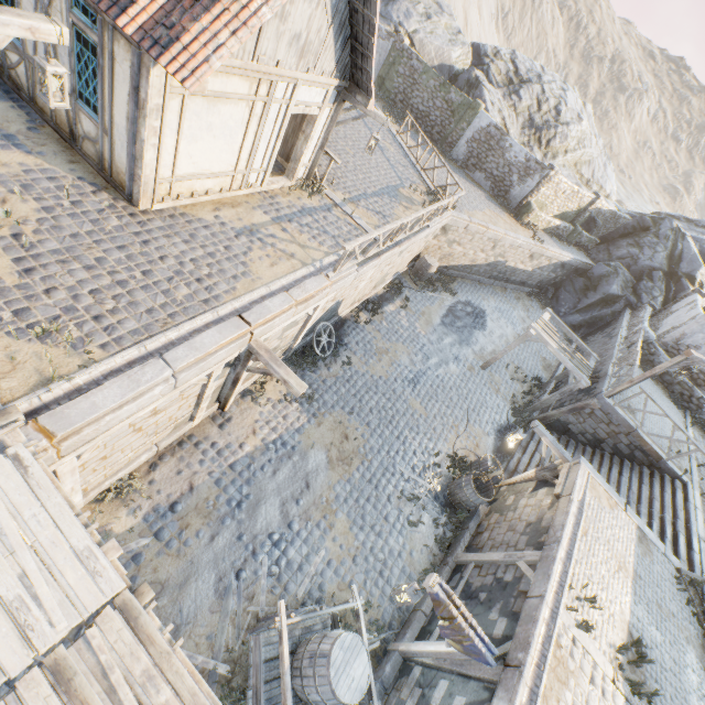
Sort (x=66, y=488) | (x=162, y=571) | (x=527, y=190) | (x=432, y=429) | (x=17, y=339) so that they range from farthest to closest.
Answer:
1. (x=527, y=190)
2. (x=432, y=429)
3. (x=162, y=571)
4. (x=66, y=488)
5. (x=17, y=339)

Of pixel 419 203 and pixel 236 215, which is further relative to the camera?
pixel 419 203

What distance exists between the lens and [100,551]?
3.96 metres

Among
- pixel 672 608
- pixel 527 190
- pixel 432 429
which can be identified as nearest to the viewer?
pixel 672 608

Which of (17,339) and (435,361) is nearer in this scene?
(17,339)

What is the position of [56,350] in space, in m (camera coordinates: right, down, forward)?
(-4.32, -0.02, 5.15)

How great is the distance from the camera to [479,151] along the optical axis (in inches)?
877

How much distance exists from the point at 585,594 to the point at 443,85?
84.7 ft

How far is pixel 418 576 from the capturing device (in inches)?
366

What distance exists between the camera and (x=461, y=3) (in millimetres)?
47625

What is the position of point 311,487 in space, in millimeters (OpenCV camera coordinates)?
(-1089, 3556, 9289)

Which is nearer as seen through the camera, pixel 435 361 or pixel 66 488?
pixel 66 488

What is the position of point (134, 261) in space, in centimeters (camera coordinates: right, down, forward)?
(-413, -173, 669)

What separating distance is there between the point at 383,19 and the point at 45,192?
25666 millimetres

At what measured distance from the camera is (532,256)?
2186 cm

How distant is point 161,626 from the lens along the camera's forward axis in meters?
3.92

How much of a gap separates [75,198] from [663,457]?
62.6 feet

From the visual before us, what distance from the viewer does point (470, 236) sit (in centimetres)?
1850

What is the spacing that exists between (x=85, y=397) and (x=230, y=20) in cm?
601

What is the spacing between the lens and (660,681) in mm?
7051

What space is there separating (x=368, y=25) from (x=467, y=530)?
13.0m

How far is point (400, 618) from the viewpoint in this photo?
849 cm

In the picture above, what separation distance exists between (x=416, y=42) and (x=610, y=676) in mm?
30843
